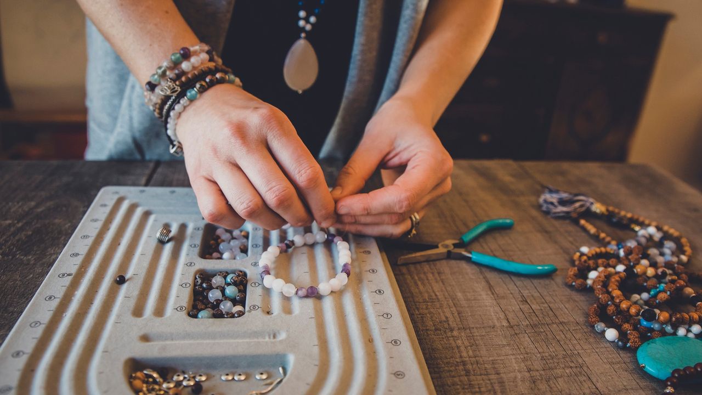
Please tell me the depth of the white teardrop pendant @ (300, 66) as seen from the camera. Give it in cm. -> approx. 55.9 centimetres
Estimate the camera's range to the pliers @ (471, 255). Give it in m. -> approx. 0.461 metres
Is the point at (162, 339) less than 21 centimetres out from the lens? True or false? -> false
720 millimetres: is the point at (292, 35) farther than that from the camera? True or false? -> false
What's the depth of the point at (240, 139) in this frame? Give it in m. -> approx. 0.404 metres
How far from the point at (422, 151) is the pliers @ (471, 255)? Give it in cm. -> approx. 8.6 centimetres
